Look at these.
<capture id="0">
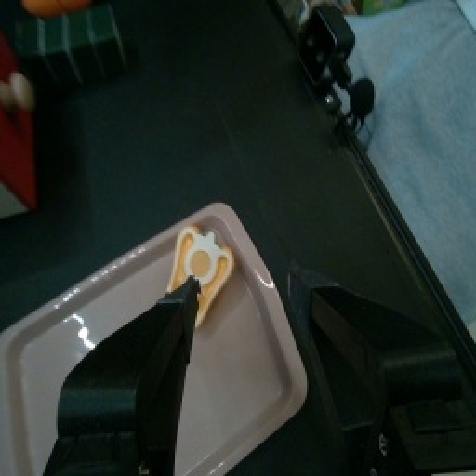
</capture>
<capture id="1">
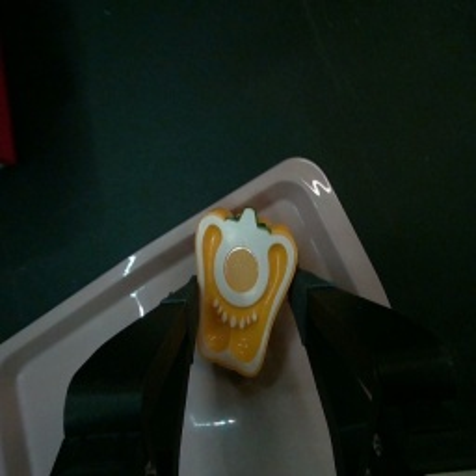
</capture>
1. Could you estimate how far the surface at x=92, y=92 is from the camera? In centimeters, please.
~16.6 cm.
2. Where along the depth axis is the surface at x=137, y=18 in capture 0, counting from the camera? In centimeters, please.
~33.4 cm.
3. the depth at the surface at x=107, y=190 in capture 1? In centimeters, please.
~16.3 cm.
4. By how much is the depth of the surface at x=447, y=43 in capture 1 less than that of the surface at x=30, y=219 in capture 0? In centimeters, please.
10.8 cm.
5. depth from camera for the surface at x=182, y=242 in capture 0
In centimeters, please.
~23.8 cm.
